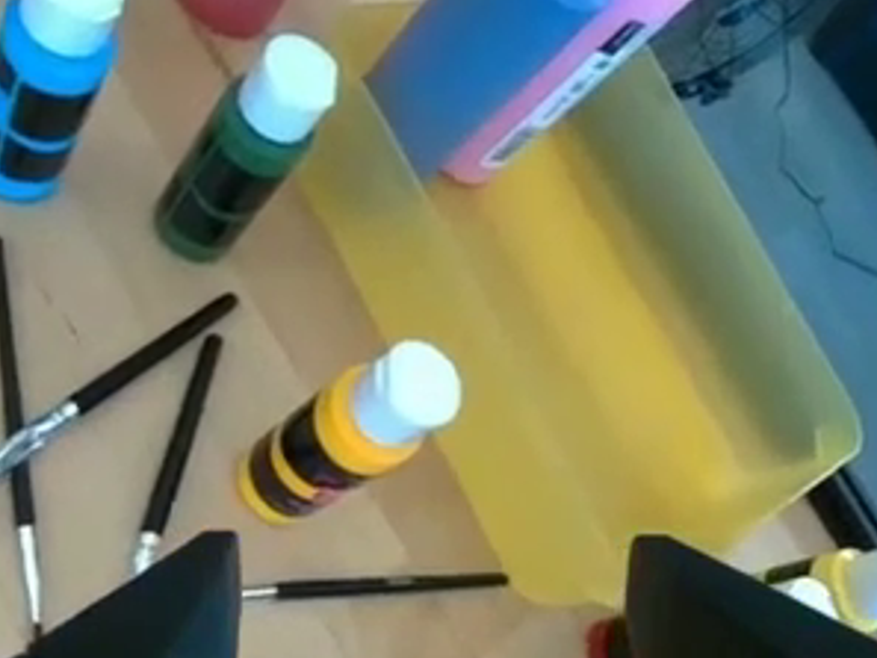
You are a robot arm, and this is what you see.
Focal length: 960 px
### If the image is rotated 180 degrees, which side of the blue bottle at (54, 48) does the small yellow paint bottle at (349, 435) end up on: left or right?
left

### If this image were projected onto a see-through screen, is the yellow tray at (659, 420) on the right or left for viewers behind the screen?
left

### Which direction should a lid resting on the small yellow paint bottle at (349, 435) be shifted in the image to cover the blue bottle at (54, 48) instead, left or right?
left

### If this picture were projected onto a screen, which side would the yellow tray at (659, 420) be on for the audience in front: left or right?
right

